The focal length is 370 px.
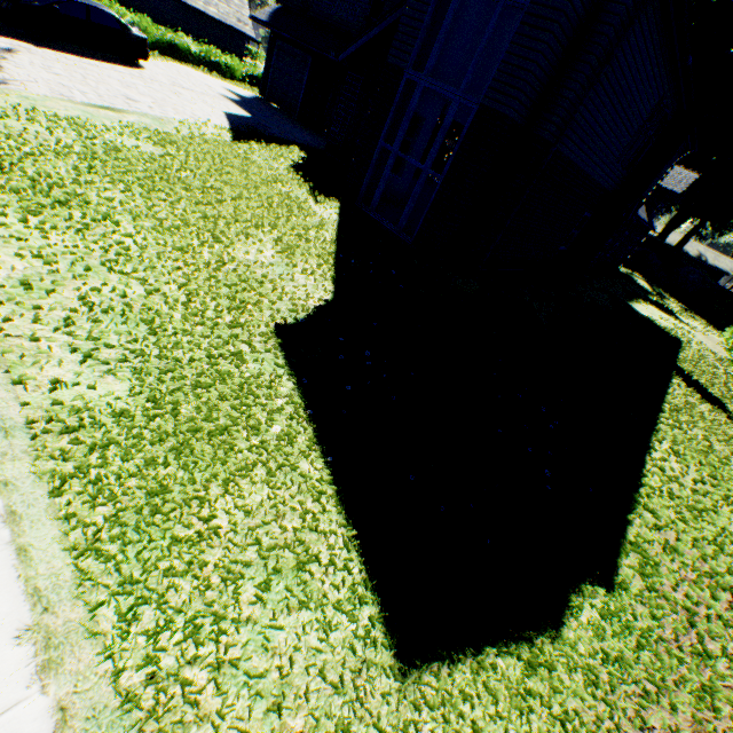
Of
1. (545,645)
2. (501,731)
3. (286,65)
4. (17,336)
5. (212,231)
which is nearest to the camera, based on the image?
(501,731)

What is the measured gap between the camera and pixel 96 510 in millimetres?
3281

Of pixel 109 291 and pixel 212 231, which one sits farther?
pixel 212 231

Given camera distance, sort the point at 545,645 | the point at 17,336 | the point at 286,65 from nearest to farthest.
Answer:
the point at 545,645 < the point at 17,336 < the point at 286,65

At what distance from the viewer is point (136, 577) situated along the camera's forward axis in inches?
117

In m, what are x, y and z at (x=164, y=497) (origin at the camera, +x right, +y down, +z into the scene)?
(-1.97, 1.28, 3.56)

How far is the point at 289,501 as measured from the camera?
13.0 ft

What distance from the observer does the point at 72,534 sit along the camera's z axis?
10.1ft

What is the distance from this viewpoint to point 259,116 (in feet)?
55.3

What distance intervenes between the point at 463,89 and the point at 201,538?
10446mm

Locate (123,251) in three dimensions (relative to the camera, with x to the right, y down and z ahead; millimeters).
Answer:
(-4176, -1975, 6289)

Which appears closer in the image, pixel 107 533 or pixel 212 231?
pixel 107 533

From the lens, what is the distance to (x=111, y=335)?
4879 mm

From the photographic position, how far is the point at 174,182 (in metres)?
8.79

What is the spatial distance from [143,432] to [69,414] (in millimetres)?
728

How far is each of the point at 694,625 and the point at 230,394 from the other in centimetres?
618

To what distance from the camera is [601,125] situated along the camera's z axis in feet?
33.8

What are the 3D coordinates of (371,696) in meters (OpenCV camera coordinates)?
(0.04, 2.73, 3.02)

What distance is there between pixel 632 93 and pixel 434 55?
232 inches

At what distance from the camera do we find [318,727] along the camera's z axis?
2.78 metres

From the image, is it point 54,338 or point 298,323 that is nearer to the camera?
point 54,338

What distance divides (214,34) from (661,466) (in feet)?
130

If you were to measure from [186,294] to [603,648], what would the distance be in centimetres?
720
